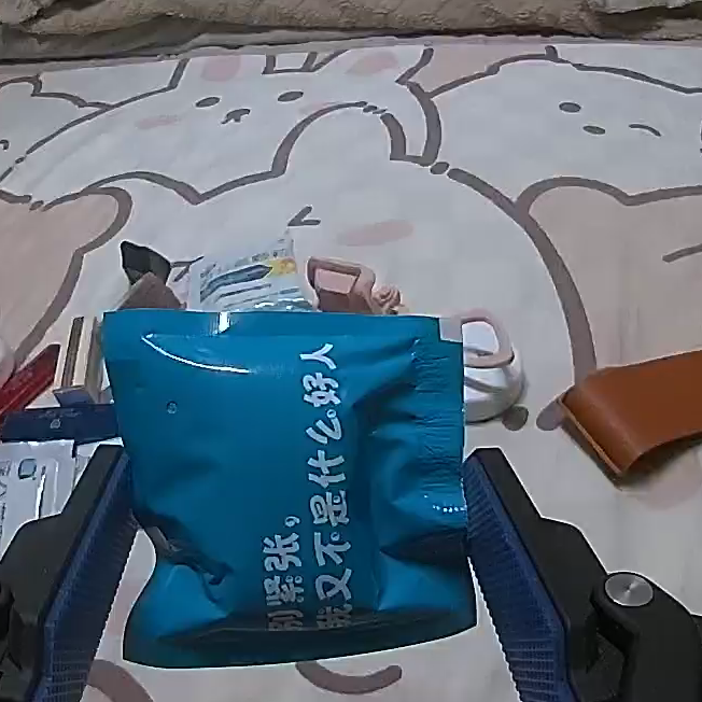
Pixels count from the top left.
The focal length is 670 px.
To stretch a string straight from the camera to one object, which needs the shorter string, the brown wallet or the blue packet at (292, 446)?
the blue packet
Where should a text box go to avoid covering the brown wallet, left or right?
left
If something is placed just right of the blue packet at (292, 446) in the picture, is it on the side of the blue packet at (292, 446) that faces the brown wallet?
yes
If someone wrongly assumed the brown wallet and the blue packet at (292, 446) were equally far from the camera, would they underestimate or overestimate how big the blue packet at (292, 446) is compared with the brown wallet?
overestimate
